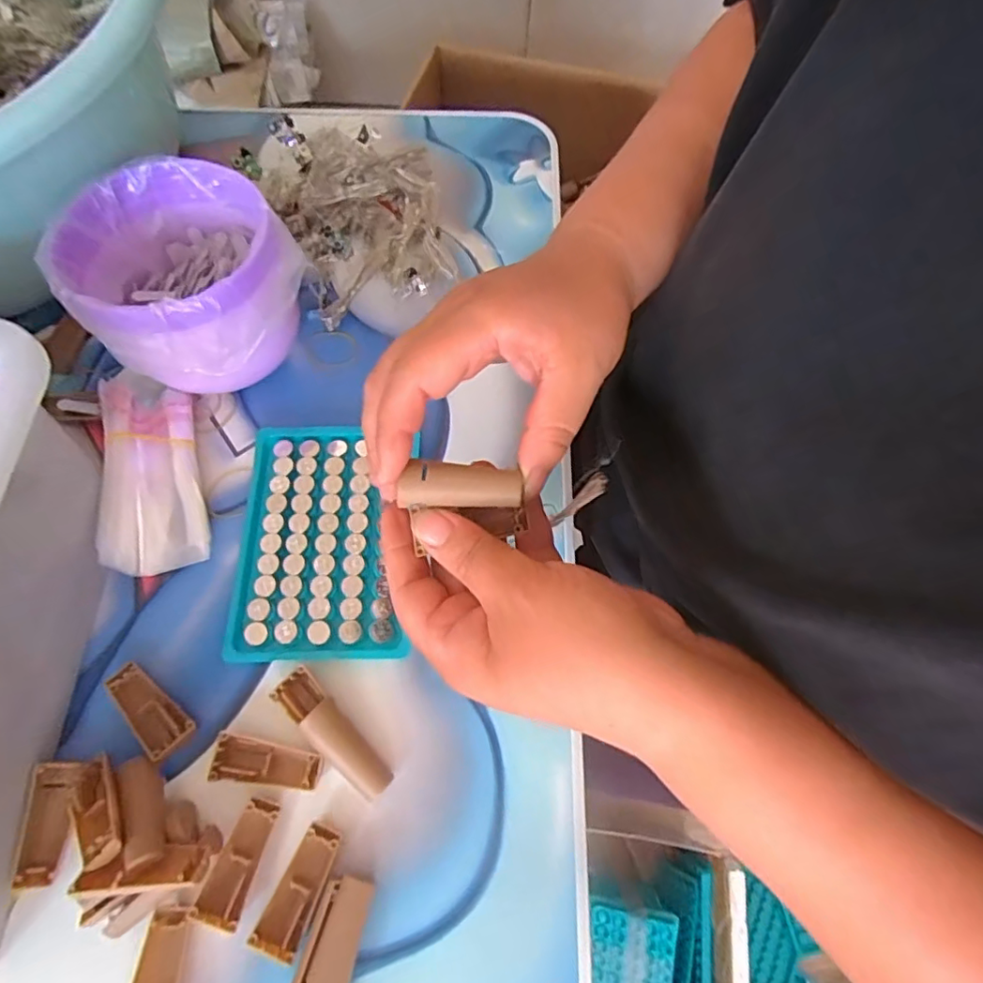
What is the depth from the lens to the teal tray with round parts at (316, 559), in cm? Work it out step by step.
Opposite edges: (316, 427), (316, 660)
Actual size across the view ≈ 12.7 cm
Size in the image = 660 - 427 = 233 px
Focal length ≈ 570 px
Distance = focal length · actual size / size in the image = 570 · 12.7 / 233 = 31.1 cm
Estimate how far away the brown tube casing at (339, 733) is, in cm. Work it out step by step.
Opposite edges: (285, 677), (382, 793)
Actual size across the view ≈ 7.1 cm
Size in the image = √((382 - 285)² + (793 - 677)²) = 151 px
Distance = focal length · actual size / size in the image = 570 · 7.1 / 151 = 26.8 cm
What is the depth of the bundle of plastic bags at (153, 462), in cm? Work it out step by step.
Opposite edges: (136, 373), (134, 578)
Actual size across the view ≈ 11.1 cm
Size in the image = √((136 - 134)² + (578 - 373)²) = 205 px
Distance = focal length · actual size / size in the image = 570 · 11.1 / 205 = 30.9 cm
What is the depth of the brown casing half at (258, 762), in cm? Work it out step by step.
Opposite edges: (213, 757), (321, 768)
Actual size across the view ≈ 5.1 cm
Size in the image = √((321 - 213)² + (768 - 757)²) = 109 px
Distance = focal length · actual size / size in the image = 570 · 5.1 / 109 = 26.7 cm
